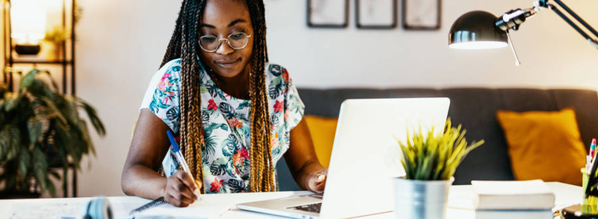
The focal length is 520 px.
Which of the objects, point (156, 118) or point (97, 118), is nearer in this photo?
point (156, 118)

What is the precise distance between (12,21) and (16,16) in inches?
1.4

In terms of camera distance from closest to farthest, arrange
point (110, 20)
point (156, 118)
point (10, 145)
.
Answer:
point (156, 118), point (10, 145), point (110, 20)

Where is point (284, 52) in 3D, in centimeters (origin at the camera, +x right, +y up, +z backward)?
(-8, 30, -274)

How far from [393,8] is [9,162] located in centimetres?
205

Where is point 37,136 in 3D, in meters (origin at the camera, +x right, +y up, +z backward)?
(-1.14, -0.12, -2.24)

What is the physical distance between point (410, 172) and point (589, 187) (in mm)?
341

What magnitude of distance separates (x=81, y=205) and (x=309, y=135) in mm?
661

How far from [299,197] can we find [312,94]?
4.72ft

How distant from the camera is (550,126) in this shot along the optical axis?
248cm

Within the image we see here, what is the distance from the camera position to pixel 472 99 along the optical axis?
2.62m

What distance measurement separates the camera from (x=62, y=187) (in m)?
2.46

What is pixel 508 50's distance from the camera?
293 centimetres

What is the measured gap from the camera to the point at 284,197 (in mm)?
1157

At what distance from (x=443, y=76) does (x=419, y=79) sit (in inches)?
5.5

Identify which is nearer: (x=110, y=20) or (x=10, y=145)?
(x=10, y=145)

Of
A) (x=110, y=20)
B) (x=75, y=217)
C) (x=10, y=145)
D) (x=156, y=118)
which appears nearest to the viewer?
(x=75, y=217)

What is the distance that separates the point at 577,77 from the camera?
118 inches

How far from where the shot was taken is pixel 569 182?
2.43 m

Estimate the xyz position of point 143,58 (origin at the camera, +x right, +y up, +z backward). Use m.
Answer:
(-0.80, 0.26, -2.65)

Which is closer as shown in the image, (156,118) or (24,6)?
(156,118)

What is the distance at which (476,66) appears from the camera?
2.92 metres

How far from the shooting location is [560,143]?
96.3 inches
